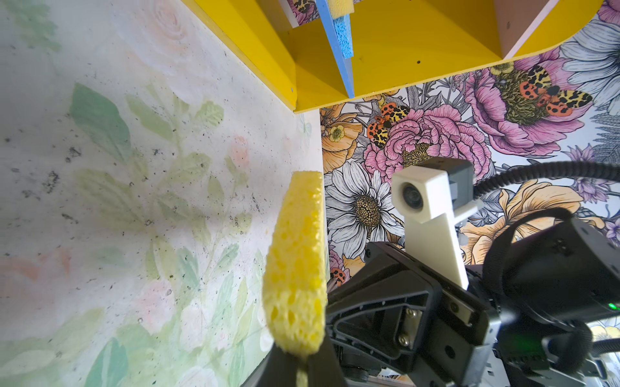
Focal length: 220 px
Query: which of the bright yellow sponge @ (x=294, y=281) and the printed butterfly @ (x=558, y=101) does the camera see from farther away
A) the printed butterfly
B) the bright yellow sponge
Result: A)
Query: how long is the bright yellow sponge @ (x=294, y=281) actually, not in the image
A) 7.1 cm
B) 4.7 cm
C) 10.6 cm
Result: A)
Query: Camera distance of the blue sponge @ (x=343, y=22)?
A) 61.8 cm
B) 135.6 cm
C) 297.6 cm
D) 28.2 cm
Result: D)
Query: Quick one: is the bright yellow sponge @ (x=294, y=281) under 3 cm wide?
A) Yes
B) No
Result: A)
